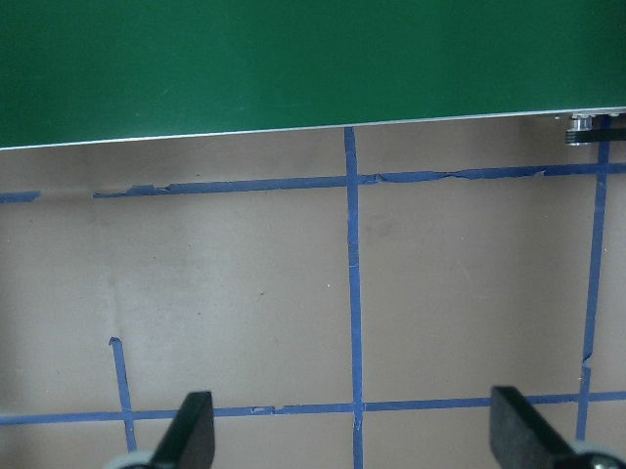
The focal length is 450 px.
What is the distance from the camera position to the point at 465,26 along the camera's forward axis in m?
0.341

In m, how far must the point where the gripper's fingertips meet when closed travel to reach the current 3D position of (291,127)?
0.242

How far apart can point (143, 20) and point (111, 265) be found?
0.233 metres

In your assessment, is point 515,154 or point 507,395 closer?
point 507,395

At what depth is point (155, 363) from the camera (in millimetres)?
472

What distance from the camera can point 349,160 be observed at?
0.431 metres

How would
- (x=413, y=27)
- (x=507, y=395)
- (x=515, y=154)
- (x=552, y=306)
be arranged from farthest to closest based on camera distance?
(x=552, y=306) → (x=515, y=154) → (x=413, y=27) → (x=507, y=395)

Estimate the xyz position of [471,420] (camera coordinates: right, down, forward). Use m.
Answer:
(0.167, 0.199, 0.484)

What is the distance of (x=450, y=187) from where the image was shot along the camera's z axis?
435 mm

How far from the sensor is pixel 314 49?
1.133ft

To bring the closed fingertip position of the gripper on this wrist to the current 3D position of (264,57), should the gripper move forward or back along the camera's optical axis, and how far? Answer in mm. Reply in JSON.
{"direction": "forward", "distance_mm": 186}

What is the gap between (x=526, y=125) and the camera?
42.3cm

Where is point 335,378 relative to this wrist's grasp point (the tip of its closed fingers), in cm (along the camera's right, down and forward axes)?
(0.9, 9.3, 31.5)

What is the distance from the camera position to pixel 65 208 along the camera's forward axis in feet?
1.445

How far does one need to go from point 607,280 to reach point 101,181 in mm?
507

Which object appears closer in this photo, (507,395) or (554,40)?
(507,395)

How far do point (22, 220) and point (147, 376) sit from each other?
0.199m

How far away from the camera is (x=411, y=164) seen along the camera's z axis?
1.415 ft

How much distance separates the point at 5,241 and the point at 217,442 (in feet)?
0.980

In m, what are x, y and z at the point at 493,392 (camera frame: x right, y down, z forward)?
(0.056, 0.050, 0.143)

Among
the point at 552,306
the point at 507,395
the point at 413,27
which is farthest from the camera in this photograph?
the point at 552,306

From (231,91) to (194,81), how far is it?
0.029 metres

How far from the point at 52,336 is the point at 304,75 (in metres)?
0.366

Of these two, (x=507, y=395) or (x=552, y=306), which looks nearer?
(x=507, y=395)

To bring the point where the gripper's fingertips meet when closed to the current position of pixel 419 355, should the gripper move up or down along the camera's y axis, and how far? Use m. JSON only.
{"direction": "down", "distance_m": 0.067}

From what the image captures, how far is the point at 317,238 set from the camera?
44.6 cm

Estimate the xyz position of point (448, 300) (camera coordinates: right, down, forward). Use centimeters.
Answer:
(13.4, 6.6, 45.8)
